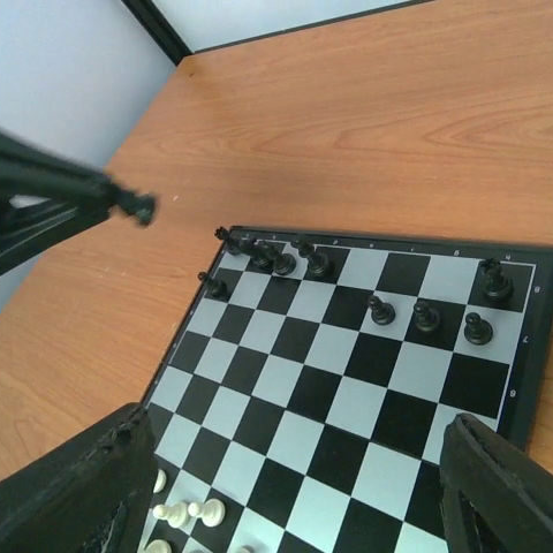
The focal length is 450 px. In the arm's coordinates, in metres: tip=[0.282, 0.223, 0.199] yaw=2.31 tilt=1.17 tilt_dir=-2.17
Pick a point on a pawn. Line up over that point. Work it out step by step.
Pawn: pixel (381, 311)
Where the gripper would land: (478, 527)
Offset right in the image ≈ -0.028 m
Offset up in the image ≈ 0.122 m
Image right, in the arm's axes = (cos(yaw), sin(yaw)) = (cos(2.31), sin(2.31)) = (-0.674, 0.739)
Image up, in the arm's axes = (-sin(yaw), cos(yaw)) = (-0.739, -0.674)
Move = offset right × image right + offset up × image up = -0.028 × (-0.674, 0.739) + 0.122 × (-0.739, -0.674) = (-0.071, -0.103) m
Goal = tip + move = (0.282, 0.223) + (-0.071, -0.103) = (0.211, 0.120) m
Length of the move = √((-0.071)² + (-0.103)²) = 0.125 m
Lined up already (within 0.02 m)? 0.125 ≥ 0.02, so no
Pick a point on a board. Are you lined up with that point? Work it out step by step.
Board: pixel (302, 414)
Where the gripper would land: (478, 527)
Offset right in the image ≈ -0.092 m
Offset up in the image ≈ 0.068 m
Image right, in the arm's axes = (cos(yaw), sin(yaw)) = (cos(2.31), sin(2.31)) = (-0.674, 0.739)
Image up, in the arm's axes = (-sin(yaw), cos(yaw)) = (-0.739, -0.674)
Move = offset right × image right + offset up × image up = -0.092 × (-0.674, 0.739) + 0.068 × (-0.739, -0.674) = (0.012, -0.114) m
Goal = tip + move = (0.282, 0.223) + (0.012, -0.114) = (0.294, 0.109) m
Length of the move = √(0.012² + (-0.114)²) = 0.115 m
Lined up (within 0.02 m)? 0.115 ≥ 0.02, so no
